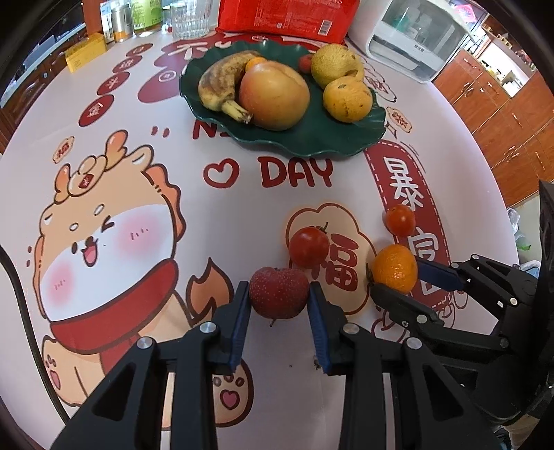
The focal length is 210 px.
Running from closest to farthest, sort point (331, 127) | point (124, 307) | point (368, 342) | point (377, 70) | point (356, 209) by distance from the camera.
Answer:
point (368, 342) → point (124, 307) → point (356, 209) → point (331, 127) → point (377, 70)

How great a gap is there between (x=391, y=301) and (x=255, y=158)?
0.509 ft

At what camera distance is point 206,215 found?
15.0 cm

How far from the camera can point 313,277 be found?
15.1 centimetres

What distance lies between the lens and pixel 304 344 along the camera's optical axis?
0.441 feet

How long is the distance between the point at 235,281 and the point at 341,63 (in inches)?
9.65

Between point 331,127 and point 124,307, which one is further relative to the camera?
point 331,127

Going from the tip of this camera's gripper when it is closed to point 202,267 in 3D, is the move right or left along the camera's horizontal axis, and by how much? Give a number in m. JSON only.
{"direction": "left", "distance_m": 0.050}

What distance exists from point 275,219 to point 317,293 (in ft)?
0.238

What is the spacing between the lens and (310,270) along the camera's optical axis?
0.153 m

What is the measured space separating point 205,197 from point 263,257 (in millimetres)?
63

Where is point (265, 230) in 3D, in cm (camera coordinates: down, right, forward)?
(-0.3, -0.7, 15.5)

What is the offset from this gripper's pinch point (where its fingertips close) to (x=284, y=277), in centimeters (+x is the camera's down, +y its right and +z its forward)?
(-1.3, 0.5, -2.3)

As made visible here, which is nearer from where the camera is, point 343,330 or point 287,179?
point 343,330

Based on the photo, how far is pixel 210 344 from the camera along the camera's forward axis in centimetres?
7.1

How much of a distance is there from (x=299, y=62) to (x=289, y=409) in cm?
37.9

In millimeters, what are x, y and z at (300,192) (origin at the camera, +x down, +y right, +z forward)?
(-35, 21, 172)

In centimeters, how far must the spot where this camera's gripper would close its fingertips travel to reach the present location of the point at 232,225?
5.6

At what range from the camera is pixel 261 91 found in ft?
0.445

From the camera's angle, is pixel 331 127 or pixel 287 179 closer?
pixel 287 179

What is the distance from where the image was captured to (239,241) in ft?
0.489

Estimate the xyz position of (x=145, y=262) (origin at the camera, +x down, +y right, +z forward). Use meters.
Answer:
(0.020, -0.093, 0.130)

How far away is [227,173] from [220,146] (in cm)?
3.1

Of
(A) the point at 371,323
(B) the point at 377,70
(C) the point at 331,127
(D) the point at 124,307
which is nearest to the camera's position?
(D) the point at 124,307

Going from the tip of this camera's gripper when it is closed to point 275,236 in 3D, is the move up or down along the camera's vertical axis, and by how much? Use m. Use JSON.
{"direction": "up", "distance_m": 0.033}

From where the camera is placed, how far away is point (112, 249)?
0.126 meters

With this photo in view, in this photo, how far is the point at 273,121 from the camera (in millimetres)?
157
